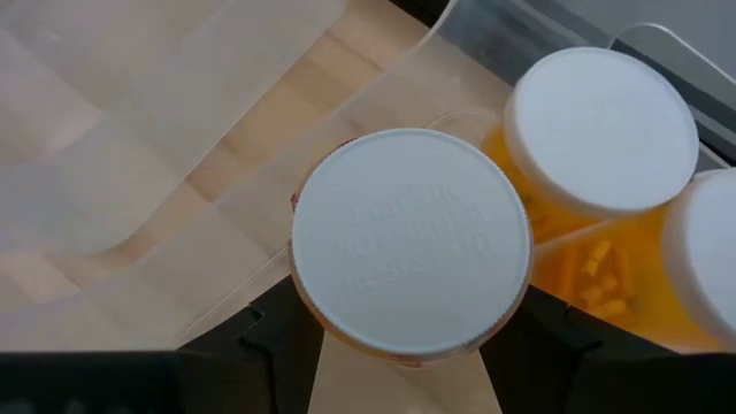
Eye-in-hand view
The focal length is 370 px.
How far above or below the gripper's pointing line does the white cap located at <412, 239> sit in the in-hand camera, in metres? Answer in JSON. Count down as positive.
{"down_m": -0.027}
